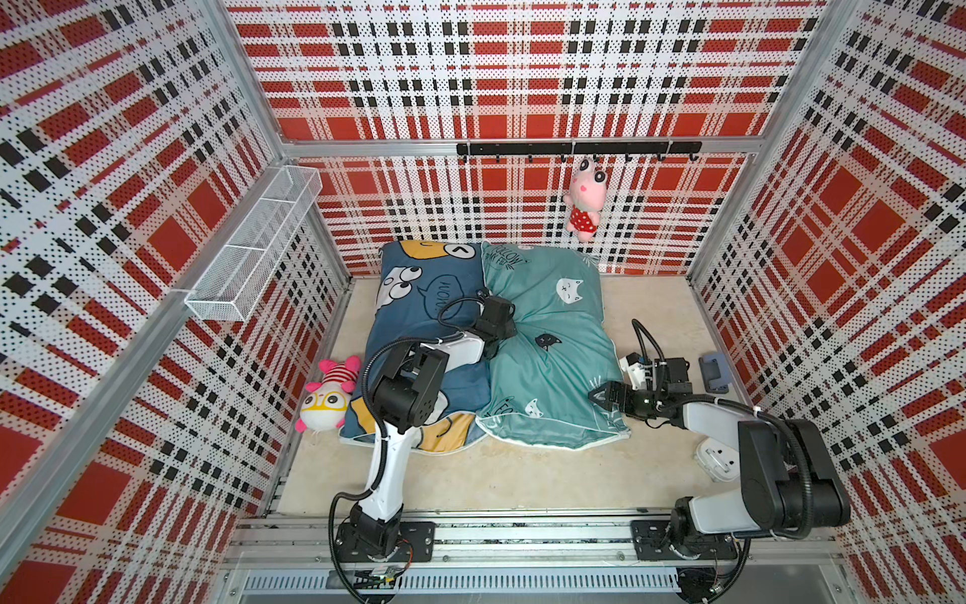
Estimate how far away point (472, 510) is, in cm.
80.8
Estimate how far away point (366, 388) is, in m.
0.549
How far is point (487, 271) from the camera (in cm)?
112.7
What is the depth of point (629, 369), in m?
0.869
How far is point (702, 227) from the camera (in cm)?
113.1
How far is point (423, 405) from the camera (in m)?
0.579
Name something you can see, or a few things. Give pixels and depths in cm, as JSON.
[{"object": "blue cartoon pillowcase pillow", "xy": [425, 289], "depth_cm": 99.7}]
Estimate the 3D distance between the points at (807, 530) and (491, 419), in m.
0.597
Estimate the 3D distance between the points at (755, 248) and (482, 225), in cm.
75.9
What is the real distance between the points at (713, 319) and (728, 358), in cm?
13.8
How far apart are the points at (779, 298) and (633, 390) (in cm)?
43.1
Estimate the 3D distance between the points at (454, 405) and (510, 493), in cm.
23.0
